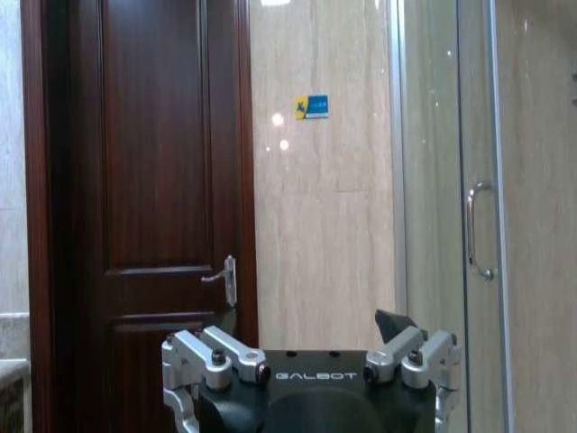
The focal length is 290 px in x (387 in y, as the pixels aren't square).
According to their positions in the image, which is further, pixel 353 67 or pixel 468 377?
pixel 353 67

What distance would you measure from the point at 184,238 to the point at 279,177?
0.421m

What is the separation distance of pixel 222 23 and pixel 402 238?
0.933 meters

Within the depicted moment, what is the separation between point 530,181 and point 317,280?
828 mm

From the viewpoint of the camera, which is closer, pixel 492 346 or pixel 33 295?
pixel 492 346

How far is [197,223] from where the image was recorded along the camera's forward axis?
1.140m

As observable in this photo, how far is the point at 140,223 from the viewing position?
1.146 meters

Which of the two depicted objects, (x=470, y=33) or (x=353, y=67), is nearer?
(x=470, y=33)

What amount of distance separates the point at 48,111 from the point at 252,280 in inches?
34.89

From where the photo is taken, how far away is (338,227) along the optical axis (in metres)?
1.043

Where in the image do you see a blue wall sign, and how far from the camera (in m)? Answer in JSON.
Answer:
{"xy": [312, 105], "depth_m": 1.058}

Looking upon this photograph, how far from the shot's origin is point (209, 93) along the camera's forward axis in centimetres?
115.5

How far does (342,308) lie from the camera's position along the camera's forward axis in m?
1.033

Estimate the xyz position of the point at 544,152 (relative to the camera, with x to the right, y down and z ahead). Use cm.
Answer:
(93.7, -18.7, 105.5)

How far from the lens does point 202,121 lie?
1.153 meters

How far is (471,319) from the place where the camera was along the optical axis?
643 mm

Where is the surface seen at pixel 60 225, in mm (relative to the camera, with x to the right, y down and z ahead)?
(-861, 17, 1083)

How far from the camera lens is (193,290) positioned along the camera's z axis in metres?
1.130
